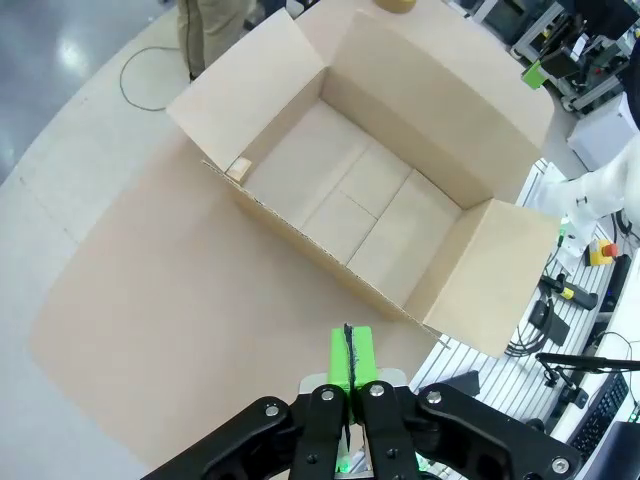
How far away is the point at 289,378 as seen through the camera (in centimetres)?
55.6

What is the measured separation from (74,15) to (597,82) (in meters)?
3.367

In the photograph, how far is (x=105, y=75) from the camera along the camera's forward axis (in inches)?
62.86

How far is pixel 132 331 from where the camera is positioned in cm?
53.9

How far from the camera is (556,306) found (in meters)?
0.682

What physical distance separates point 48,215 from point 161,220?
1.301 metres

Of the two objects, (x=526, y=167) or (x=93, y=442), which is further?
(x=93, y=442)

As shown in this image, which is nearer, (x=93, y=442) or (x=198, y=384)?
(x=198, y=384)

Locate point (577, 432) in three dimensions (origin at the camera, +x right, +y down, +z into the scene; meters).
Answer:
(0.612, 0.442, 0.611)

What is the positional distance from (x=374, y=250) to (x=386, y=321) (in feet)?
0.404

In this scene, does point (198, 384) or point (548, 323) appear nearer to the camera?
point (198, 384)

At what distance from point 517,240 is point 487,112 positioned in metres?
0.200

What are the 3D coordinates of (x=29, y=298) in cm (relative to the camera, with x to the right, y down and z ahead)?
(-134.0, 25.1, 129.7)

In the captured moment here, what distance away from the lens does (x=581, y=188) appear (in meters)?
0.589

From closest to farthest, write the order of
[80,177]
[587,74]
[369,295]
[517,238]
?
[517,238] < [369,295] < [80,177] < [587,74]

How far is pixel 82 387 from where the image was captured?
19.82 inches

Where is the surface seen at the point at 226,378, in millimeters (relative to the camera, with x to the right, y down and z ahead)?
(-146, 214, 543)

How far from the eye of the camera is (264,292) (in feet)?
1.906

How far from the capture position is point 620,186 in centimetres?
48.7

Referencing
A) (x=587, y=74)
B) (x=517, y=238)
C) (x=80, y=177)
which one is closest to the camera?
(x=517, y=238)

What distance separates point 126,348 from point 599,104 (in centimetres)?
256.7

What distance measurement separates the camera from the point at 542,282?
664mm

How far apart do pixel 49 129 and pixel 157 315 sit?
1659mm
